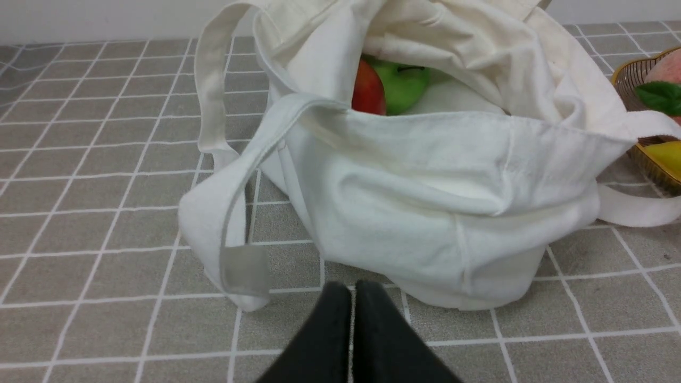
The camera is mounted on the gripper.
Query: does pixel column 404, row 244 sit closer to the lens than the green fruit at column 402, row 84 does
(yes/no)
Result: yes
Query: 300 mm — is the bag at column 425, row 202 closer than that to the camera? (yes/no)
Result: yes
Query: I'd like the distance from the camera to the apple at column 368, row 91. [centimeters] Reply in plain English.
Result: Measured from the camera, the apple at column 368, row 91 is 31.9 cm away.
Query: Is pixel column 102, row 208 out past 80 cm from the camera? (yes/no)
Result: no
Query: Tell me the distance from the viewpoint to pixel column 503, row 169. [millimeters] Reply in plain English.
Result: The distance from the camera to pixel column 503, row 169 is 216 mm.
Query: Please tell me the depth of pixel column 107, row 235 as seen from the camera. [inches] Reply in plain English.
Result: The camera is separated from pixel column 107, row 235 by 12.7 in.
